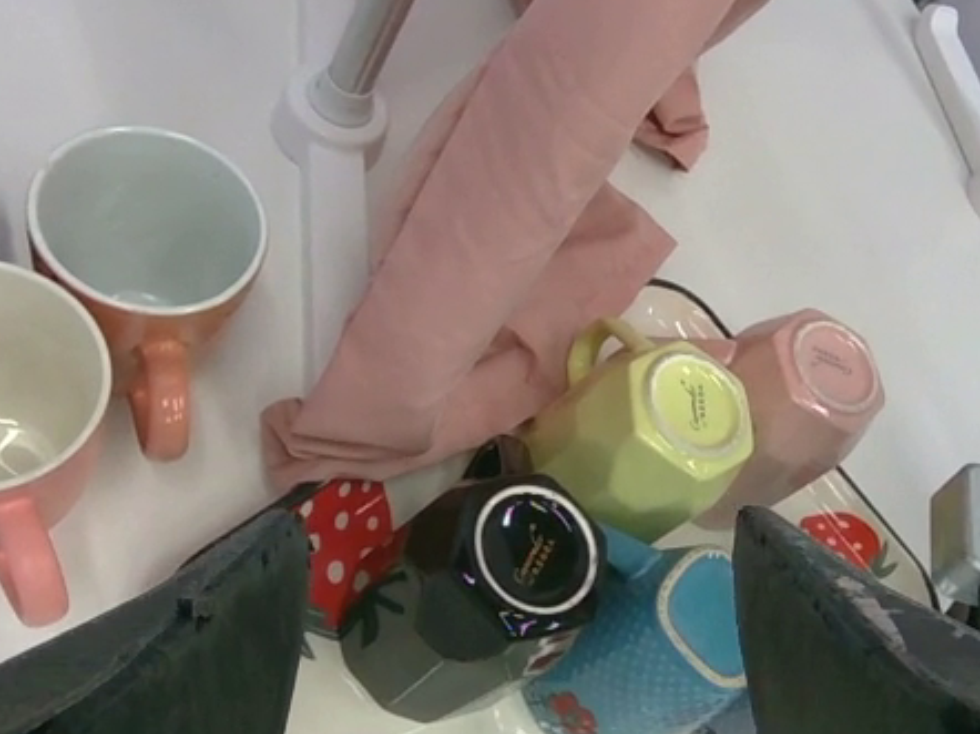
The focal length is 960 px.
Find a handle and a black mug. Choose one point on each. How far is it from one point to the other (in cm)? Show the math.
Handle: pixel (158, 393), depth ≈ 33.7 cm
Black mug: pixel (471, 615), depth ≈ 32.7 cm
Offset in the image plane ≈ 13.4 cm
Depth offset = 33.7 − 32.7 = 1.0 cm
Distance = √(offset in the image plane² + depth offset²) = √(13.4² + 1.0²) = 13.4 cm
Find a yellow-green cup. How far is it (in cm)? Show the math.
Location: (641, 442)
Edge pixels: (569, 392), (731, 478)
Size in pixels = √((731 − 569)² + (478 − 392)²) = 183 px
Real size ≈ 7.7 cm
Distance = focal length × real size / size in pixels = 960 × 7.7 / 183 = 40.4 cm
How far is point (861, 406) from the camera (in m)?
0.43
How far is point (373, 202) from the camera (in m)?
0.50
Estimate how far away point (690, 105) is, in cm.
60.6
